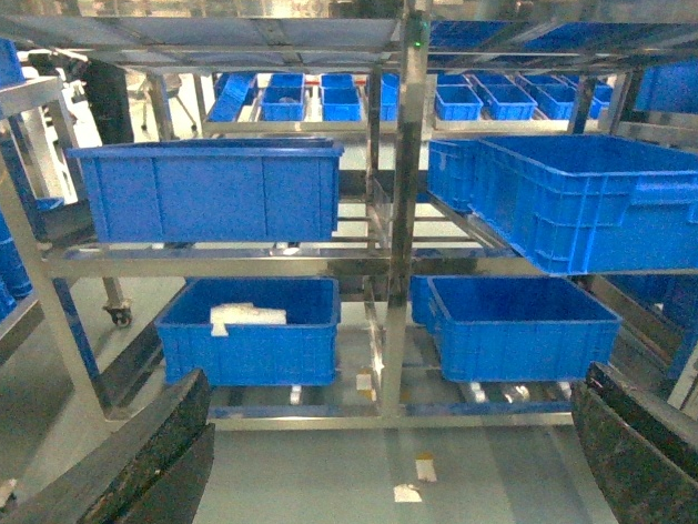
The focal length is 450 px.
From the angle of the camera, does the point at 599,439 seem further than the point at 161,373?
No

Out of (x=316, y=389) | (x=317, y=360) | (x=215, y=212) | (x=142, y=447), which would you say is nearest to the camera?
(x=142, y=447)

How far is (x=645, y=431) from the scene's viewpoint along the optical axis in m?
0.08

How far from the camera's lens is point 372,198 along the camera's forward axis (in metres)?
1.43

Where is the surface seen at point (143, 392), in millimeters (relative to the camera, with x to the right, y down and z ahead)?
(-535, 341, 1169)

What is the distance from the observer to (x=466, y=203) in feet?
3.58

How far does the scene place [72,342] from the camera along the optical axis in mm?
911

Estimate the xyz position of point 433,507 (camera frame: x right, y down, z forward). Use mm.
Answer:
(213, 623, 1111)

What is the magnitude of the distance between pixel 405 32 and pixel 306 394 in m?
0.98

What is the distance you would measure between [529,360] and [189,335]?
82.8cm

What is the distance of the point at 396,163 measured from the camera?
734 mm

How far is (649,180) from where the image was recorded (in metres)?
0.64

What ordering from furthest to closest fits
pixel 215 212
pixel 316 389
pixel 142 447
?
pixel 316 389
pixel 215 212
pixel 142 447

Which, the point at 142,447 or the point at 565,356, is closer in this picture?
the point at 142,447

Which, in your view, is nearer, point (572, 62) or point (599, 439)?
point (599, 439)

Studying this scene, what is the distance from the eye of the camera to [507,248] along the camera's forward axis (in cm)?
84.6

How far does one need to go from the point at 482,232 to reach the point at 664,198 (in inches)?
15.99

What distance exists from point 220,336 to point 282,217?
377mm

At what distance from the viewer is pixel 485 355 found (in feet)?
3.58

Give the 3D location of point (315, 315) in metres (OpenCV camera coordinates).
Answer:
(-0.101, 0.165, 1.370)

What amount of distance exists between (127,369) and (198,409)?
4.043ft

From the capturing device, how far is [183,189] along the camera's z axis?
82.1cm

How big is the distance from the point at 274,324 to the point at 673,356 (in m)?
1.04
